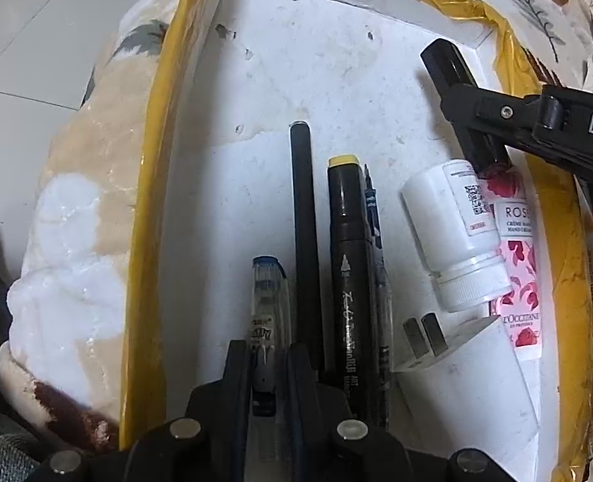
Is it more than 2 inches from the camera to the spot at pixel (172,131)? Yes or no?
Yes
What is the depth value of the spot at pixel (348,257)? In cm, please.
Approx. 13.9 centimeters
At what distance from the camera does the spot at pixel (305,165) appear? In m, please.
Approx. 0.153 meters
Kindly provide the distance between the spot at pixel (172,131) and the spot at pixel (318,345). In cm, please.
Approx. 8.5 centimeters
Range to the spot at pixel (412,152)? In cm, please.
Approx. 18.2 centimeters
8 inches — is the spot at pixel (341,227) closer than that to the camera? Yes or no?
Yes
